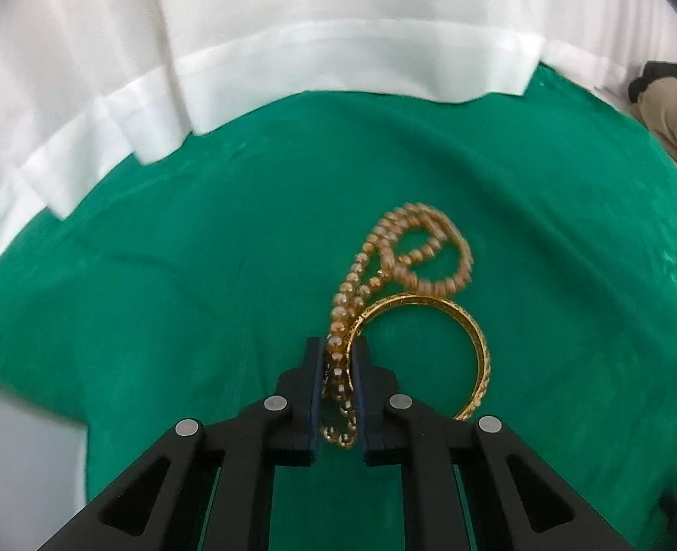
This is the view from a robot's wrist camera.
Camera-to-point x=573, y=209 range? 12.5cm
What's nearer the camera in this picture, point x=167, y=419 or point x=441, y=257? Point x=167, y=419
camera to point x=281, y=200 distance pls 15.2cm
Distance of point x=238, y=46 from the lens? 17.0cm
